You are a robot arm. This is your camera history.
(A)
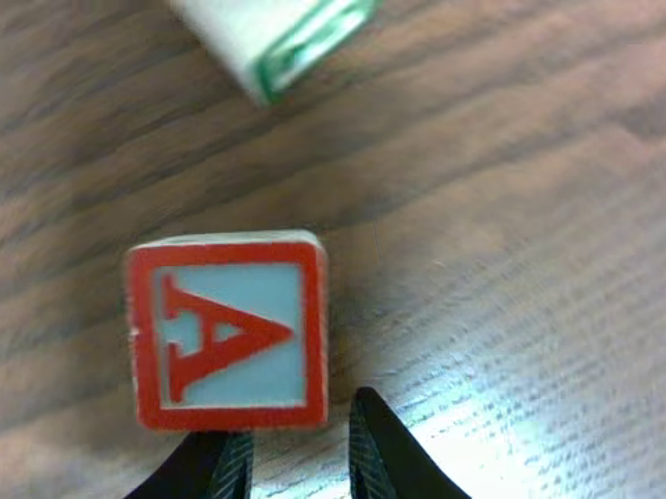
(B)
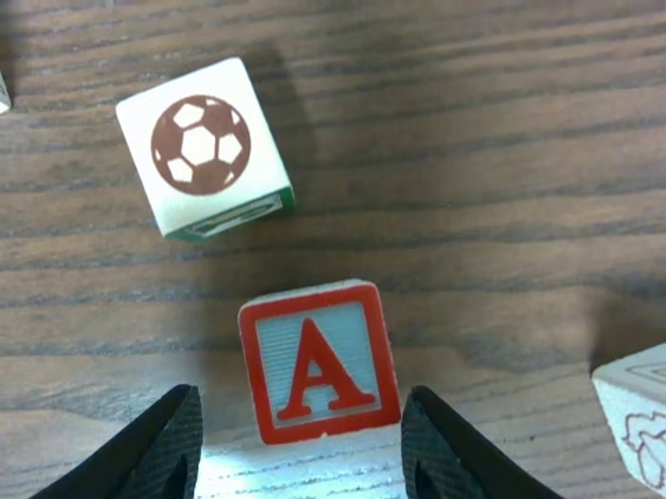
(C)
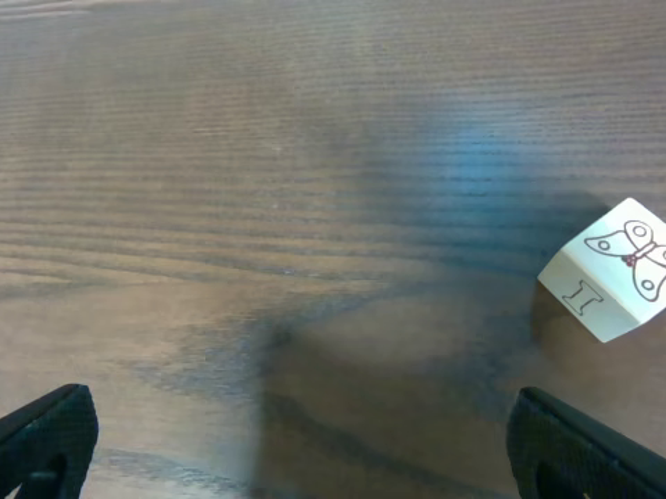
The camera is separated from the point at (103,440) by 0.169 meters.
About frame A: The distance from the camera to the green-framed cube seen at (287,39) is 0.069 meters.
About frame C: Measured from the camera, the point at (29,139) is 0.236 meters away.
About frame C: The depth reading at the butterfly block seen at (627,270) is 0.140 meters.
